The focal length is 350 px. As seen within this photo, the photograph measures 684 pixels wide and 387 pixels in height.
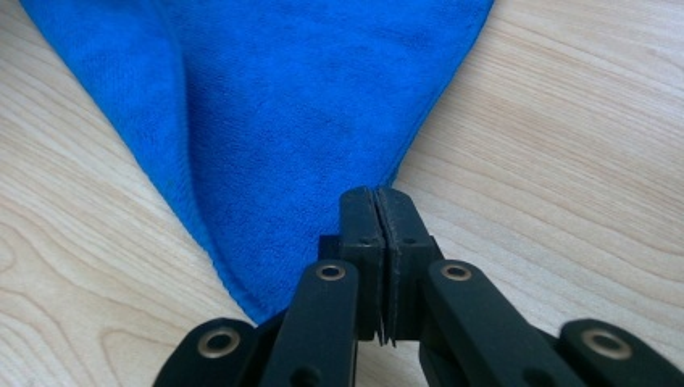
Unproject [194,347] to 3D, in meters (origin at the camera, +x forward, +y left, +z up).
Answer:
(0.055, 0.023, -0.024)

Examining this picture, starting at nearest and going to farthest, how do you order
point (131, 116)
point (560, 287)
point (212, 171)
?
point (560, 287)
point (212, 171)
point (131, 116)

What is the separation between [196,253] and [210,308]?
0.071ft

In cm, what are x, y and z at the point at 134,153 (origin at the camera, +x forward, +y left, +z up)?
(15.4, 9.1, 1.7)

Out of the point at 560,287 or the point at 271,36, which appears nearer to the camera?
the point at 560,287

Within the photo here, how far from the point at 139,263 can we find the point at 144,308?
0.72 inches

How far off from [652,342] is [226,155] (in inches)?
6.56

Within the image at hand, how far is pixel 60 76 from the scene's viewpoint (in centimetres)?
18.6

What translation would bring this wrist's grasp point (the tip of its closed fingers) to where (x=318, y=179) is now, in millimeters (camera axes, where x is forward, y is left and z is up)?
(23, 18, 12)

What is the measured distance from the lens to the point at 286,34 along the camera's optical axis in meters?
0.179

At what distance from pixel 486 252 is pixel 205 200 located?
0.355 feet

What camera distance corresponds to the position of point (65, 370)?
122 millimetres

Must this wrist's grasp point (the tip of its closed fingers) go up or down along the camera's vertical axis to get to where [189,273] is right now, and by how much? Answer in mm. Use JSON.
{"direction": "down", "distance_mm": 24}

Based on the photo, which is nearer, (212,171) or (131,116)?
(212,171)

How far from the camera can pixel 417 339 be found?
0.253 ft

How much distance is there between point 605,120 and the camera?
15.0 cm

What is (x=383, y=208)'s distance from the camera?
0.094 meters

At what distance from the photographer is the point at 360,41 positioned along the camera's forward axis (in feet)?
0.571

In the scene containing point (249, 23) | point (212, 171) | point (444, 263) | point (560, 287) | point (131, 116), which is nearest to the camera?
point (444, 263)

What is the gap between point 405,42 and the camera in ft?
0.564

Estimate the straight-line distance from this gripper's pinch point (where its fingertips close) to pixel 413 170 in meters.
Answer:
0.042

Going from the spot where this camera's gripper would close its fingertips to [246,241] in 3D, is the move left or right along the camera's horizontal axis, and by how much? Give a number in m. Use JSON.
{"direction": "left", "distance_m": 0.042}

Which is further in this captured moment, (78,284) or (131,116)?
(131,116)

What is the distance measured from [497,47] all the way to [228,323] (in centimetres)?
17.6

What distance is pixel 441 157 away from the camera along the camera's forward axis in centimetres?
14.8

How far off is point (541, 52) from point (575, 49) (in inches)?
0.64

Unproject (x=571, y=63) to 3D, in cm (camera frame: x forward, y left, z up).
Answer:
(16.5, -10.9, 6.1)
